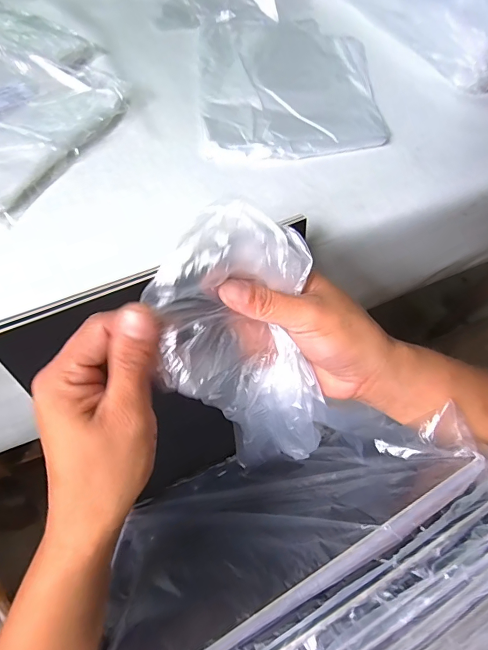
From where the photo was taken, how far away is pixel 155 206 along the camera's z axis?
0.387m

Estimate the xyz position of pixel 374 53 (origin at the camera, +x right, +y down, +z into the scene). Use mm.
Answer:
(186, -386, 572)

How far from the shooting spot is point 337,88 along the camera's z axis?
0.501m

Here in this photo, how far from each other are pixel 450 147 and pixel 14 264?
1.546 ft

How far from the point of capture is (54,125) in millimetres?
404

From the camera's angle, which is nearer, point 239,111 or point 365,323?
point 365,323

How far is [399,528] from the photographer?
0.223 m

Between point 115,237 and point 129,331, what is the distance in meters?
0.199

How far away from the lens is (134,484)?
7.92 inches

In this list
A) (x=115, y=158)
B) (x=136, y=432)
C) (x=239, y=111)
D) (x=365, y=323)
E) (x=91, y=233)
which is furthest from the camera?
(x=239, y=111)

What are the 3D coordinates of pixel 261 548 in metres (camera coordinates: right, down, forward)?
(0.011, 0.138, 0.247)

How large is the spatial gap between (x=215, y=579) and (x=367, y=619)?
0.280 ft

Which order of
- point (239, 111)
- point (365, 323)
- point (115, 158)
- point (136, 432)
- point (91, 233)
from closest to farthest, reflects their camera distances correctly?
1. point (136, 432)
2. point (365, 323)
3. point (91, 233)
4. point (115, 158)
5. point (239, 111)

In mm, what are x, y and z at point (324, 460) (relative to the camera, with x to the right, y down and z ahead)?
(68, 113, 338)

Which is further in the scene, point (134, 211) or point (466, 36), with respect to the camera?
point (466, 36)

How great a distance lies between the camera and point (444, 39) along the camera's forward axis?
1.700 ft

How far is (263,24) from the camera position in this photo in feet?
2.019

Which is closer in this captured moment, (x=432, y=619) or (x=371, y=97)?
(x=432, y=619)

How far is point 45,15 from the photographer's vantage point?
1.911 ft

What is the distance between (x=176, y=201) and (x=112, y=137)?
0.409 ft

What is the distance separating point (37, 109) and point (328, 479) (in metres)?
0.471

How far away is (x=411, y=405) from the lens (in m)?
0.259

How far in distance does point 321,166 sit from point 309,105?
0.116 metres
